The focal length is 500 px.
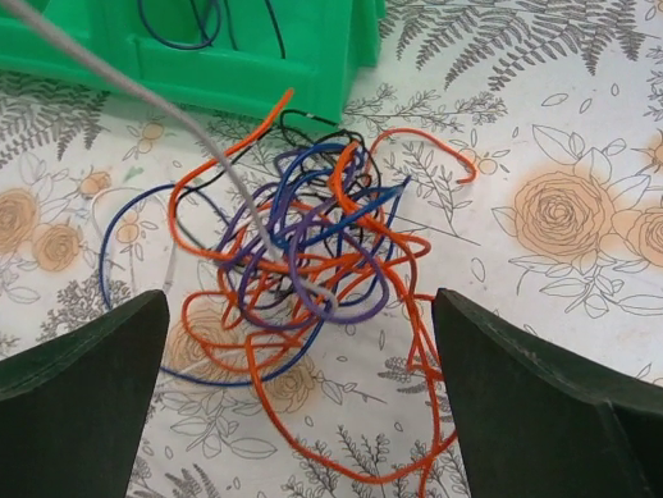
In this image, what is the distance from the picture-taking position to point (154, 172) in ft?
0.878

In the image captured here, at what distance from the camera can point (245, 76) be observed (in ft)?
0.741

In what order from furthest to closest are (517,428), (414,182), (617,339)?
(414,182)
(617,339)
(517,428)

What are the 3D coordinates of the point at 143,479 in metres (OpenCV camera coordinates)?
(-0.084, 0.102, 0.220)

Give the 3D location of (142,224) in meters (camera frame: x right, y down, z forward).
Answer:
(-0.100, -0.013, 0.259)

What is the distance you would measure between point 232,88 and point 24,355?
0.168 m

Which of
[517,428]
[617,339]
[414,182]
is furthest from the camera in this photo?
[414,182]

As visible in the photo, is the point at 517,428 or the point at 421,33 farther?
the point at 421,33

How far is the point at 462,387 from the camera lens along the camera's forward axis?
129 mm

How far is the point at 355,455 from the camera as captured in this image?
0.209 metres

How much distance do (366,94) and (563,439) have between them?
21.1 cm

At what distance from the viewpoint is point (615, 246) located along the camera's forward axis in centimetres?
21.6

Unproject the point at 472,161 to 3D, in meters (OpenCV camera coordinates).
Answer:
(0.066, -0.041, 0.238)

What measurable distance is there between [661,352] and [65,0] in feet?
1.252

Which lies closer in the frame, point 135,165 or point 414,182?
point 414,182

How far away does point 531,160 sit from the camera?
0.233 meters

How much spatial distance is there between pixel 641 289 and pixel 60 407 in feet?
0.698

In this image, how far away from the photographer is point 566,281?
0.215 m

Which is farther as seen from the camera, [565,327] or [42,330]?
[42,330]

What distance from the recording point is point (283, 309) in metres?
0.227

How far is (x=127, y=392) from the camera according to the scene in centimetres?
11.6

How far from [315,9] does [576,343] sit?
0.214 metres

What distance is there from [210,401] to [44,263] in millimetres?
124
